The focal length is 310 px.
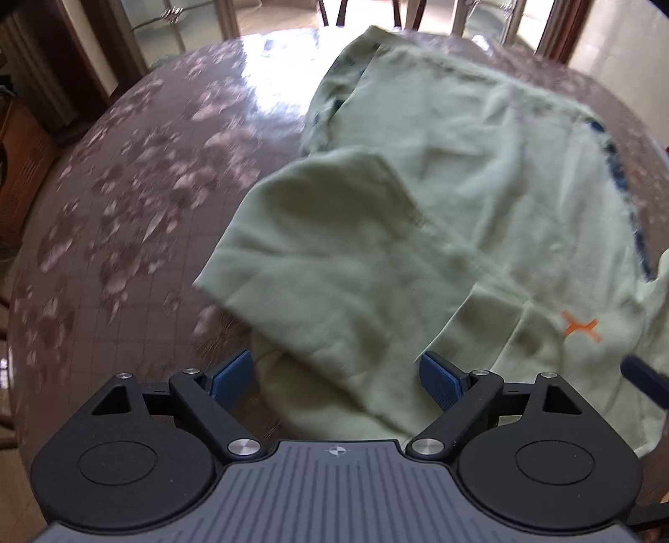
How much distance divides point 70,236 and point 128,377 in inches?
13.63

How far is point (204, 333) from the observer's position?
0.238 meters

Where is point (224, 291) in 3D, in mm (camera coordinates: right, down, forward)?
(-75, 7, 200)

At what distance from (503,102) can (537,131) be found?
0.213 ft

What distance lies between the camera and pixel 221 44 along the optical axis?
460 millimetres

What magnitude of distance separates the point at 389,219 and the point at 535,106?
0.365 metres

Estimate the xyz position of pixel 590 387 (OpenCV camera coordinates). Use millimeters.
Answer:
(222, 93, 194)

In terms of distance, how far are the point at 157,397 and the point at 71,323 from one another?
0.895 ft

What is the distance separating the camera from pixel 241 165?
309 millimetres

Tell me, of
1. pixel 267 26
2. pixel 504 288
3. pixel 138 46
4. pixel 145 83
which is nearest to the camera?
pixel 504 288

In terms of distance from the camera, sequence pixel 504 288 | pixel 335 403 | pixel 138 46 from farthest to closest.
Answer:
pixel 138 46
pixel 504 288
pixel 335 403

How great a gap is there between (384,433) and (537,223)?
246 mm

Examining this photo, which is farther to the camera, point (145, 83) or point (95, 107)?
point (95, 107)

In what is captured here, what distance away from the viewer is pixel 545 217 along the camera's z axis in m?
0.267

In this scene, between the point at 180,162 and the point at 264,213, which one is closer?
the point at 264,213

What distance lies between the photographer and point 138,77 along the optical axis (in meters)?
1.727

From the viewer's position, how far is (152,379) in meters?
0.221

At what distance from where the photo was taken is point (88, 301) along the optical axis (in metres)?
0.250

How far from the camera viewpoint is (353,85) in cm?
35.6

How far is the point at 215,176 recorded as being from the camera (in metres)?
0.305

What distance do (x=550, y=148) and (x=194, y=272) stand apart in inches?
17.33

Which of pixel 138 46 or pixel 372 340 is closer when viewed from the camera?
pixel 372 340

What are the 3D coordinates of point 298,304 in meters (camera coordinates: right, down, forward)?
(-0.024, 0.015, 0.197)
